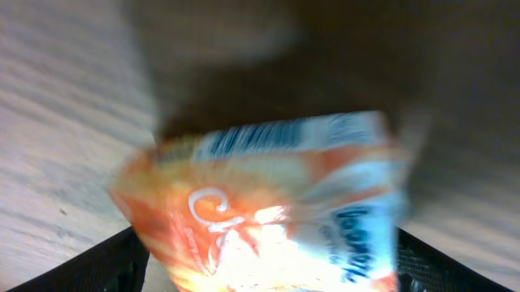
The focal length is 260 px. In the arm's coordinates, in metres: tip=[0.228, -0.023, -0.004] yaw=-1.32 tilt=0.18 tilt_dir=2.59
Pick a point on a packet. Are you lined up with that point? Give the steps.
Packet: pixel (261, 203)
Spot straight below the gripper: (259, 239)
Offset right in the image ≈ 0.002 m
Offset up in the image ≈ 0.029 m
Image right, in the arm's axes = (cos(yaw), sin(yaw)) = (cos(-1.32), sin(-1.32)) = (0.248, -0.969)
Image up, in the arm's axes = (-sin(yaw), cos(yaw)) = (0.969, 0.248)
Move = offset right * image right + offset up * image up = 0.002 * (0.248, -0.969) + 0.029 * (0.969, 0.248) = (0.029, 0.005) m
Target = tip + move = (0.228, -0.023) + (0.029, 0.005) = (0.257, -0.018) m
Length of the move = sqrt(0.029^2 + 0.005^2) = 0.029 m
Lined up (within 0.02 m)? 0.029 >= 0.02, so no
